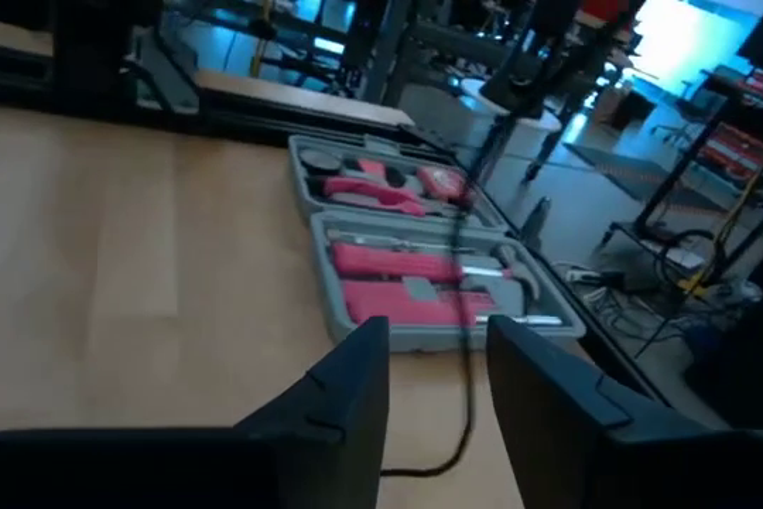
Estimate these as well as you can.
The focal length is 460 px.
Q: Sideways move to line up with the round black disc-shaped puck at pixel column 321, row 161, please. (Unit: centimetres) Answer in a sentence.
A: The horizontal offset in the image from the tool tip to the round black disc-shaped puck at pixel column 321, row 161 is 7.9 centimetres left.
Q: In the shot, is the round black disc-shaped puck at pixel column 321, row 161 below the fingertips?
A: No.
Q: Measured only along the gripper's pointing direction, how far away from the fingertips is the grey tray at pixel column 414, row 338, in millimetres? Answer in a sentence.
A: Depth-wise, along the approach, the grey tray at pixel column 414, row 338 lies in front of the fingers by 156 millimetres.
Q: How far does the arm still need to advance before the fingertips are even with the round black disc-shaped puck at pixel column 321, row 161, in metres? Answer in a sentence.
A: Along the gripper's pointing direction, the round black disc-shaped puck at pixel column 321, row 161 lies ahead of the fingertips by 0.332 metres.
